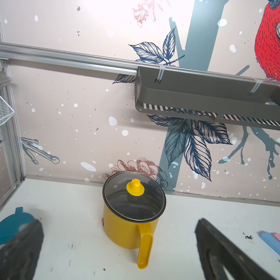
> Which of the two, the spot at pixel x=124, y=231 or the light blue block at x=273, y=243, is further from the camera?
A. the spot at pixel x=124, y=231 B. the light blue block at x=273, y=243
B
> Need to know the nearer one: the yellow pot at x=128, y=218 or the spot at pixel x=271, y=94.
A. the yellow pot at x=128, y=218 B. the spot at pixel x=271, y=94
A
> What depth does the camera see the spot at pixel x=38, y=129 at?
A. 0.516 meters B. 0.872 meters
A
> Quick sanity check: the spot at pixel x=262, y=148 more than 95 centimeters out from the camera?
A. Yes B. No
B
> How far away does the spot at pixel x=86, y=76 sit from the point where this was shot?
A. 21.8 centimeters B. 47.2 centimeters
B
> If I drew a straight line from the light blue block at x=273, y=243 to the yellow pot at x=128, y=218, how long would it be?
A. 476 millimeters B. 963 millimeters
A
